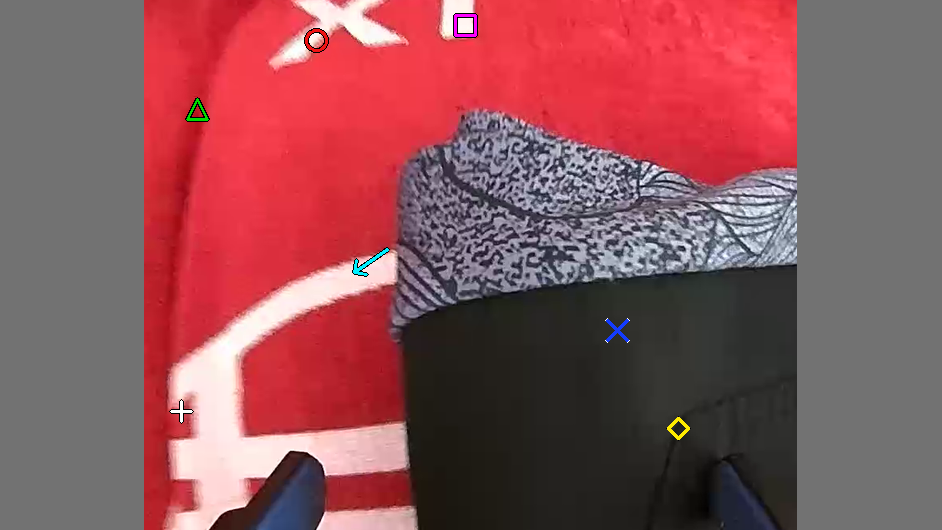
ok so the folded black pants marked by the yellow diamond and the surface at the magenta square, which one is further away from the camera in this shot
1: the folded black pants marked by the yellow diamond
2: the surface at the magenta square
2: the surface at the magenta square
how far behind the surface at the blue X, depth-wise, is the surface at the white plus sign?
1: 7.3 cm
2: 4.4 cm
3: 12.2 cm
1: 7.3 cm
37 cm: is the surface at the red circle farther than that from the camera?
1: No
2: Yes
1: No
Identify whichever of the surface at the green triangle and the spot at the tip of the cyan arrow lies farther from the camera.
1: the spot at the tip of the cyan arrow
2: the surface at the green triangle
2: the surface at the green triangle
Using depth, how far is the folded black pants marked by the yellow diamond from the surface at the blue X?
2.4 cm.
